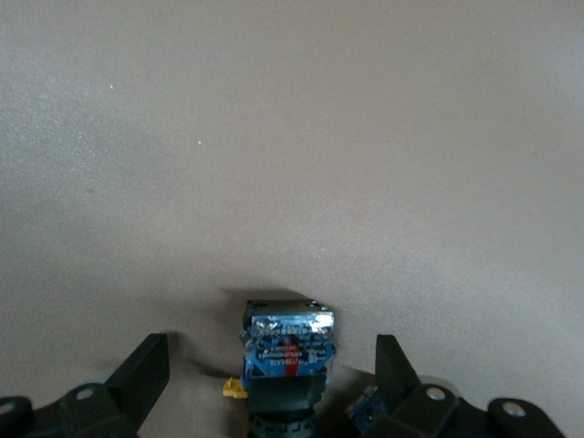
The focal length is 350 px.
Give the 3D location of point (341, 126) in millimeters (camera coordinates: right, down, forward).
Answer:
(22, -46, 168)

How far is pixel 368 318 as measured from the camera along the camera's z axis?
0.170 m

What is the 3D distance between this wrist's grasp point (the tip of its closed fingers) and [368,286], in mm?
56

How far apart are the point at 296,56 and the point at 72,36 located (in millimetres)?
94

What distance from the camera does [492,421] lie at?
0.097 metres

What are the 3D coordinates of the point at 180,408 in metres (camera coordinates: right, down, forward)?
(-0.050, 0.080, 0.152)

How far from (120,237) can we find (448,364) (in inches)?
6.59

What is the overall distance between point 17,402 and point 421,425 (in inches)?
4.34

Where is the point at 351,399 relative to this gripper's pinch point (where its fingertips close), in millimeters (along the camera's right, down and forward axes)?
(37, 21, 3)

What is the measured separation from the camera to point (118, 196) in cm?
14.7

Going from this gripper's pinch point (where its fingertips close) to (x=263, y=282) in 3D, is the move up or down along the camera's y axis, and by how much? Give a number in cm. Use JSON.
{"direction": "up", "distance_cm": 3.5}

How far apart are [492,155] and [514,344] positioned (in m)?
0.101

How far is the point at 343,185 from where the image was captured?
16.8 centimetres

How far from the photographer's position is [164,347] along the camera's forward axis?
0.146 metres

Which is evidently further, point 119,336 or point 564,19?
point 564,19

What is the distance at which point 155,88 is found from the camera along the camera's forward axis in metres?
0.151

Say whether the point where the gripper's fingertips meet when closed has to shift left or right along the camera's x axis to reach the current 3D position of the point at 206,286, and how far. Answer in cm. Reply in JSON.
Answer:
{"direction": "left", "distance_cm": 2.8}

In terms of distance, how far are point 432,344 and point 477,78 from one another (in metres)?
0.140

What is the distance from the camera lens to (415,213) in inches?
6.91

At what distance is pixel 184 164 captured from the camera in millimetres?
153

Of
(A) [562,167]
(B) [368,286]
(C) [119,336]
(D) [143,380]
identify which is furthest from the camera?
(A) [562,167]

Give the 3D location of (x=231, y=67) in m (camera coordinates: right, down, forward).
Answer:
(-0.028, -0.070, 0.157)

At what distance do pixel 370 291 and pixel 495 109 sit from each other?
117mm

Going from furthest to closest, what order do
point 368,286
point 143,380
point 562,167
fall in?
point 562,167
point 368,286
point 143,380

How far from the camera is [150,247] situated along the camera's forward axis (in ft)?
0.491

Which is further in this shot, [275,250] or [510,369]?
[510,369]

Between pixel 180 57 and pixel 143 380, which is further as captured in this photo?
pixel 180 57
